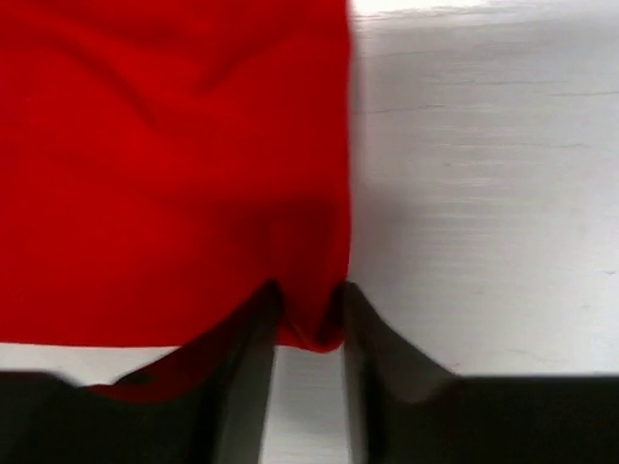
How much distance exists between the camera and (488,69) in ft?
0.391

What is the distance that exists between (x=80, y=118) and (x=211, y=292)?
0.062 metres

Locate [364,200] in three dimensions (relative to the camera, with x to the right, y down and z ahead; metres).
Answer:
(0.016, -0.009, 0.136)

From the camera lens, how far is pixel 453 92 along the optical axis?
122 mm

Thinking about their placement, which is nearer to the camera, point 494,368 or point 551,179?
point 551,179

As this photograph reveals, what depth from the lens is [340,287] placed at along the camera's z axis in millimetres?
143

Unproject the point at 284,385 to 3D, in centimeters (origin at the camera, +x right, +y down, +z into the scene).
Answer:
(-0.9, 5.4, 16.5)

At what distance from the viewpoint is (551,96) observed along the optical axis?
0.391ft

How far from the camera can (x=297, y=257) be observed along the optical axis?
14.1 centimetres

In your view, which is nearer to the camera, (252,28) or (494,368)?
(252,28)

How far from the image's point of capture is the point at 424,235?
0.138 meters

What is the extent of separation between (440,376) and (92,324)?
0.406ft

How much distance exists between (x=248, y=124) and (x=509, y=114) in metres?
0.069

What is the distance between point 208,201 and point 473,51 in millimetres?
81

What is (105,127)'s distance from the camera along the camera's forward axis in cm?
13.3

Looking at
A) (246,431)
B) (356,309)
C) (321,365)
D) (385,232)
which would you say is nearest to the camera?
(246,431)

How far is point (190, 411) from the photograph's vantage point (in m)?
0.058

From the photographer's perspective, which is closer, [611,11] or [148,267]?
[611,11]

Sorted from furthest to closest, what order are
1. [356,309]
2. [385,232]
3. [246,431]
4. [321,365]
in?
[321,365]
[385,232]
[356,309]
[246,431]

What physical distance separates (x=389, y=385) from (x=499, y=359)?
9.6 cm

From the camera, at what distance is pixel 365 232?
0.459 ft

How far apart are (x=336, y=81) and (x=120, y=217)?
0.244 feet

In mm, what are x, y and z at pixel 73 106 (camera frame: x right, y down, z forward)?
(-64, -34, 132)
